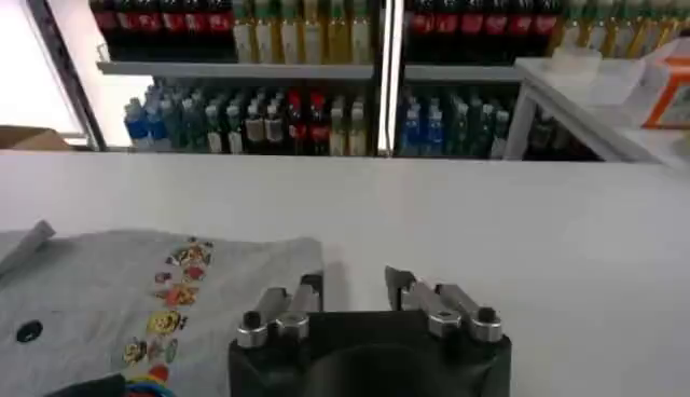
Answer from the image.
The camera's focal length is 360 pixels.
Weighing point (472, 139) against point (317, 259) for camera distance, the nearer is point (317, 259).
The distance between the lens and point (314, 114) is 1.195 meters.
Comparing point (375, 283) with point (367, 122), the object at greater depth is point (367, 122).
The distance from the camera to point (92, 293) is 0.266 meters.
